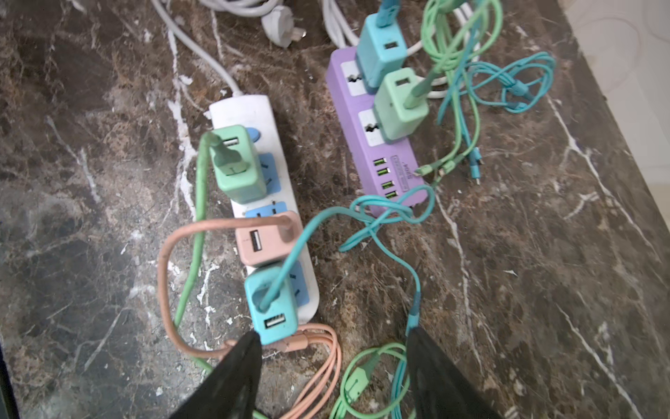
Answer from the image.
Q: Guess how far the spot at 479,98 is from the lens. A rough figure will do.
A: Around 27 centimetres.
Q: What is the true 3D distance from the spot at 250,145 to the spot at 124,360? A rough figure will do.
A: Around 19 centimetres.
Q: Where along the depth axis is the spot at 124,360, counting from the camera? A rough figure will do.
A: Around 19 centimetres.
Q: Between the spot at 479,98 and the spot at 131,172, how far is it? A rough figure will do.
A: Around 36 centimetres.
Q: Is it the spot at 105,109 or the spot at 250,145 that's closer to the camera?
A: The spot at 250,145.
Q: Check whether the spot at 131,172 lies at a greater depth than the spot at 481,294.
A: Nope.
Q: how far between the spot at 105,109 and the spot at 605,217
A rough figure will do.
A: Around 57 centimetres.
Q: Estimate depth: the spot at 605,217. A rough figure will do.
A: Around 30 centimetres.
